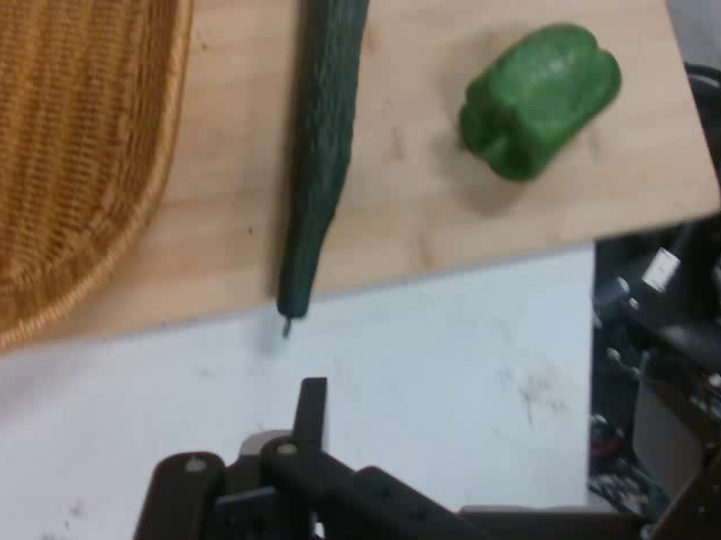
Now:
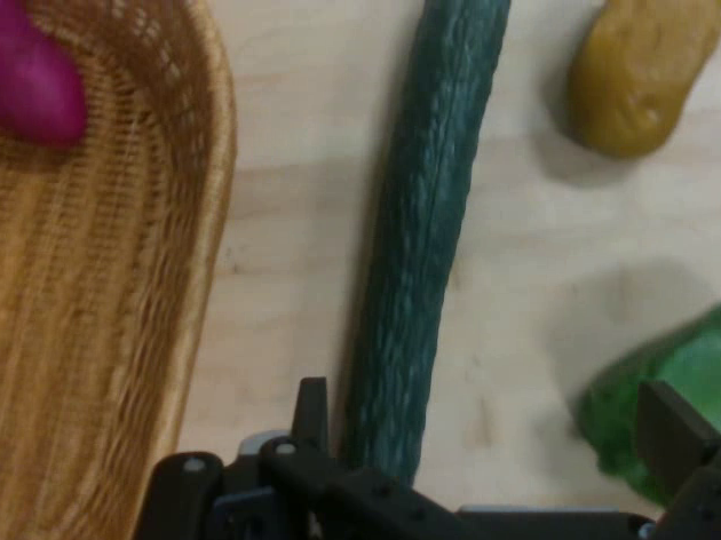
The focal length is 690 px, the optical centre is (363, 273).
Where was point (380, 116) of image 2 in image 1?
out of view
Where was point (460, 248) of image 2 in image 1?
[372, 23]
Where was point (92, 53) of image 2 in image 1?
out of view
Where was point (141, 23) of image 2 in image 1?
out of view
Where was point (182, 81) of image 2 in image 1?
out of view
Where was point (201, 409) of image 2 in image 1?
[187, 147]
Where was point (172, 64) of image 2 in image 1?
out of view
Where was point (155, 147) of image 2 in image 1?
out of view
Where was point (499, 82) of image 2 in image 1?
out of view
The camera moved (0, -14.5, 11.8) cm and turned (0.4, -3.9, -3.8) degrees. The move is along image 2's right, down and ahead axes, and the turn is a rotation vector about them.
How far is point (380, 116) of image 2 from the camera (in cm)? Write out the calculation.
Match in image 1: out of view, so can't triangulate
Depth ≈ 34.2 cm
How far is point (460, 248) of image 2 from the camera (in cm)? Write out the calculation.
Match in image 1: (372, 23)
Lens distortion: small
With the camera's turn undone = (372, 23) rotated by (-0.4, 3.9, 3.8) degrees = (435, 30)
Parallax in y = 30 - 248 = -218 px
Pixels from centre = 30 - 273 = -243 px
Depth = (focal length · move down - pixels from centre · move ahead) / parallax = (690 · (-14.5) - (-243) · 11.8) / (-218) = (-10005 - (-2867.4)) / (-218) = -7137.6 / (-218) = 32.7 cm
